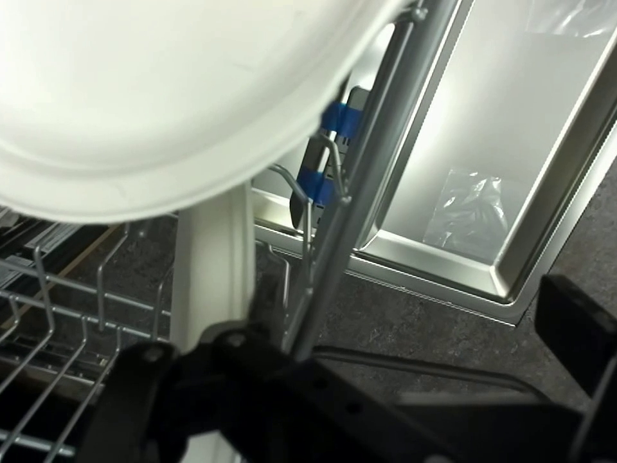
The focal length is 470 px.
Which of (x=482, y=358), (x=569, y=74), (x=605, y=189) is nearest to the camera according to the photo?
(x=569, y=74)

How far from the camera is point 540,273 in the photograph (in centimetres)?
66.8

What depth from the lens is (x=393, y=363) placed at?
0.992 meters

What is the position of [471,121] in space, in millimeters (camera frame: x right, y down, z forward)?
(217, -146, 626)

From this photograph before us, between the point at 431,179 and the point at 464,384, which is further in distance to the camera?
the point at 464,384

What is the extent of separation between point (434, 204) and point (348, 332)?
40.9 centimetres

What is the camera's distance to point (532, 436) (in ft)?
0.283

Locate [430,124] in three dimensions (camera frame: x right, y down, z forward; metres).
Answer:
(0.164, -0.143, 0.629)

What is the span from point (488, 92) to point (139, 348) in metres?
0.610

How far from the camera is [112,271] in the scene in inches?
37.70

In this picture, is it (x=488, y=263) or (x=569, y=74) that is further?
(x=488, y=263)

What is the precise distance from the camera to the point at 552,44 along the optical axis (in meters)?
0.590

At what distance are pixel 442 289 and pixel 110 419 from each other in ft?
2.090

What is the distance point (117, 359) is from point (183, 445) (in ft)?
0.086

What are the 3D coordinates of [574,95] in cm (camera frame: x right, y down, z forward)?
(34.6, -17.7, 61.0)

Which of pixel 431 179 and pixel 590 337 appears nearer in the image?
pixel 590 337

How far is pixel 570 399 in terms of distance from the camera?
3.378 feet

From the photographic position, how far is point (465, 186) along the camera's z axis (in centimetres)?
65.8

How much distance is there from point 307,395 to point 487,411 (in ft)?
0.120

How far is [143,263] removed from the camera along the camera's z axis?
0.941 m

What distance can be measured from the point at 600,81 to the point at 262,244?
0.495 metres

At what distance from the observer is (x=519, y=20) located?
58.2cm

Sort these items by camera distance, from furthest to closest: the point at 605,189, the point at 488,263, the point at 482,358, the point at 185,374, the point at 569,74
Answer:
the point at 482,358, the point at 605,189, the point at 488,263, the point at 569,74, the point at 185,374
